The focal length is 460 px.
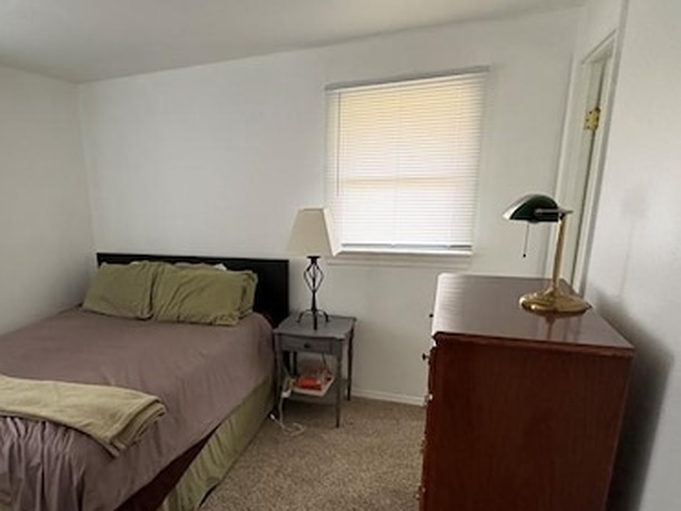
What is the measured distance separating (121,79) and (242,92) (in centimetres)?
96

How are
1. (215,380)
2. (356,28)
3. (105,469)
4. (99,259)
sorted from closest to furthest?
(105,469) → (215,380) → (356,28) → (99,259)

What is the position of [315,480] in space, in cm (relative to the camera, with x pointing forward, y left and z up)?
(222, 14, -114)

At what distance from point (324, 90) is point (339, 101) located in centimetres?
11

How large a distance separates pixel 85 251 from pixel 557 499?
3.41m

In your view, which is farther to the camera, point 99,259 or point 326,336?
point 99,259

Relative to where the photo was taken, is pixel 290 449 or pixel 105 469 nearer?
pixel 105 469

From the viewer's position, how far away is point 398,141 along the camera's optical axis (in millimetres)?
2918

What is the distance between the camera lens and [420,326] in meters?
3.04

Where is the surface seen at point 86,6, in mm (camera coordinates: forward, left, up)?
(1936, 1133, 1098)

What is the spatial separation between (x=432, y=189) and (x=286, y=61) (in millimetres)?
1199

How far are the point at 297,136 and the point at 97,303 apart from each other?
176 cm

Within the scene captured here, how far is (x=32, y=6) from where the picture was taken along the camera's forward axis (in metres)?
1.87

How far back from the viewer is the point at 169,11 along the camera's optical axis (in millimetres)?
2108

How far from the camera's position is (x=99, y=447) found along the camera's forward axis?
1.32 m

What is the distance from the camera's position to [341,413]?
9.55 feet

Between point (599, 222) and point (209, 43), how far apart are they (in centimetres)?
211

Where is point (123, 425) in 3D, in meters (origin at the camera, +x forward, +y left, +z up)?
(1.40, 0.75, -0.59)

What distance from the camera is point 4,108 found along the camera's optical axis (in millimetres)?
2677

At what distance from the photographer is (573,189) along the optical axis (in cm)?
256

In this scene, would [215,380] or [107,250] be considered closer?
[215,380]

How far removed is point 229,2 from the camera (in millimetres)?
2092

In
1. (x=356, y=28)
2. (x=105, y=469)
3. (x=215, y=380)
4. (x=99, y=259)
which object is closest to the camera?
(x=105, y=469)
